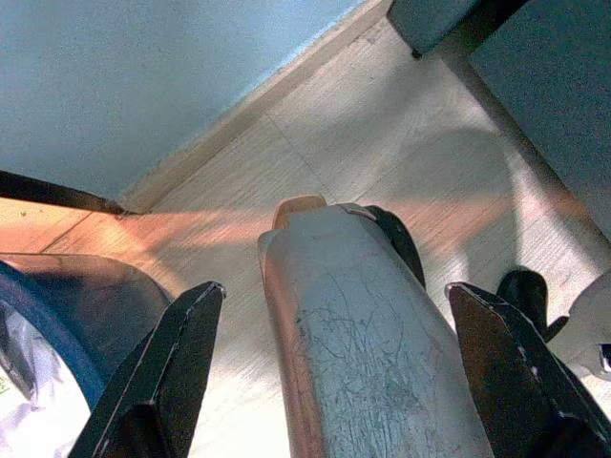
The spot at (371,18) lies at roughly 56.6 cm from the camera.
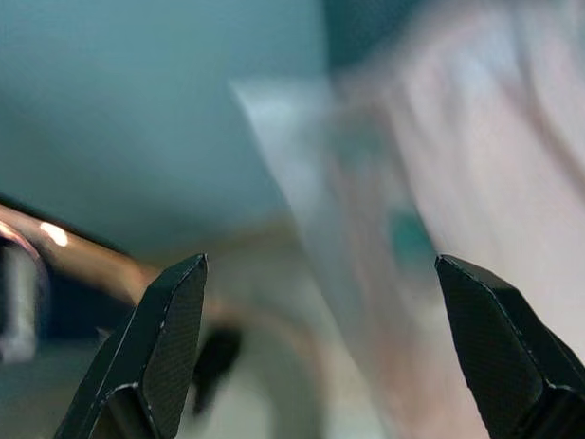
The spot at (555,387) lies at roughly 6.7 cm from the camera.
